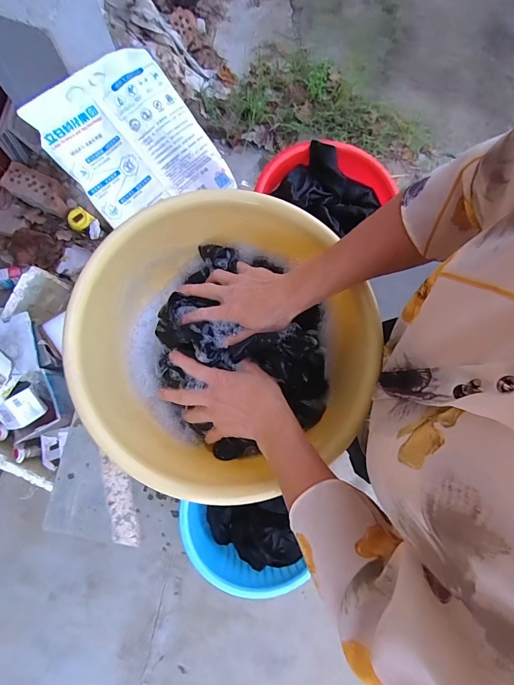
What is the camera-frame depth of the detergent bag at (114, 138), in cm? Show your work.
Opposite edges: (118, 49), (216, 189)
Real size across the line of sight ≈ 41.4 cm
Size in pixels = √((216 - 118)² + (189 - 49)²) = 171 px
Focal length ≈ 360 px
Distance from the camera = focal length · real size / size in pixels = 360 · 41.4 / 171 = 87.2 cm
